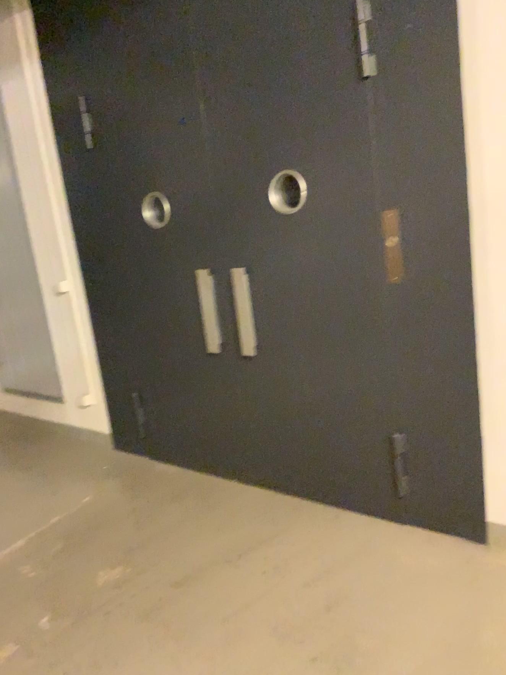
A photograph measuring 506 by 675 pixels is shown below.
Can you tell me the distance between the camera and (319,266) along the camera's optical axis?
110 inches

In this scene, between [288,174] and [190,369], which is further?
[190,369]

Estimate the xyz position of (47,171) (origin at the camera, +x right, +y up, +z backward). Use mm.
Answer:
(-1329, 1073, -3938)

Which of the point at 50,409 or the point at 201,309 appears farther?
the point at 50,409

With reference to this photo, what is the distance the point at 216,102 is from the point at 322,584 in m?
2.21

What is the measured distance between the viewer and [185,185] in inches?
126

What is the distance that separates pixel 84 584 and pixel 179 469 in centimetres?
112

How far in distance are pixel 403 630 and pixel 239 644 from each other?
1.88 ft

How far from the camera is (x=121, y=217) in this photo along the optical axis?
11.8ft

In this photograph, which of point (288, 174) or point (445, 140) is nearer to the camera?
point (445, 140)

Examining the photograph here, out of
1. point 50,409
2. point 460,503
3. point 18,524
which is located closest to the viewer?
point 460,503

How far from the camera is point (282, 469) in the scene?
3.29 metres

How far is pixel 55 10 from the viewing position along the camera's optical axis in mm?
3518

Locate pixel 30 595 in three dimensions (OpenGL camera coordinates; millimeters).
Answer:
(-948, -1099, -2623)

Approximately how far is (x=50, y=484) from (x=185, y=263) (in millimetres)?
1579

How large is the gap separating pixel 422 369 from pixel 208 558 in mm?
1260

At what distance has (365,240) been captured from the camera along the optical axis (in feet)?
8.57

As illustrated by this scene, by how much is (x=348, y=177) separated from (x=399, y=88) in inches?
15.9

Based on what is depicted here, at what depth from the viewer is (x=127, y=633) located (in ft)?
7.62

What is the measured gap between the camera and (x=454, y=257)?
2.38 metres

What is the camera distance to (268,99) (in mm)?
2736

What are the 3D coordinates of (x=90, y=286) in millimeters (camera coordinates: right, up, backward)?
(-1058, 334, -3979)

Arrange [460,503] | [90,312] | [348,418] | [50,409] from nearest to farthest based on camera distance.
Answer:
[460,503]
[348,418]
[90,312]
[50,409]
